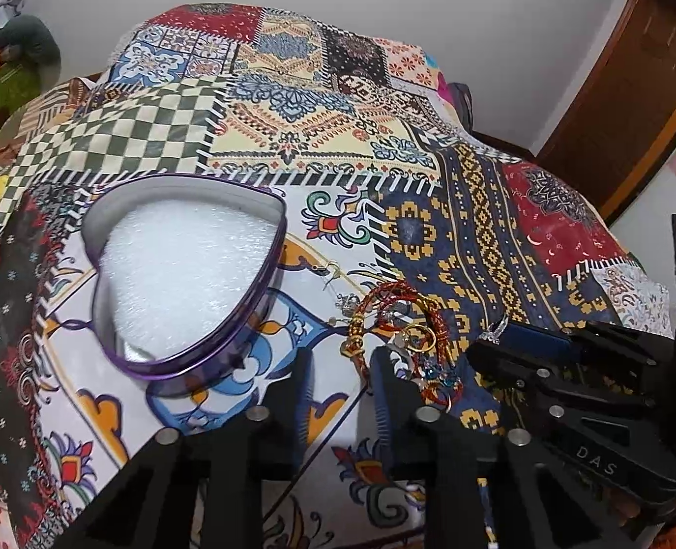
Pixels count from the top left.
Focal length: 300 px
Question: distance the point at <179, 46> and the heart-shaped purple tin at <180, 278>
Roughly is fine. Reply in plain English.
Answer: The real-world distance between the point at <179, 46> and the heart-shaped purple tin at <180, 278> is approximately 52 centimetres.

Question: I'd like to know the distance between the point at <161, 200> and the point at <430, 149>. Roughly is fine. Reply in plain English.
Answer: The direct distance between the point at <161, 200> and the point at <430, 149> works out to 22 centimetres.

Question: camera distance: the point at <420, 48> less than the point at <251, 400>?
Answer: no

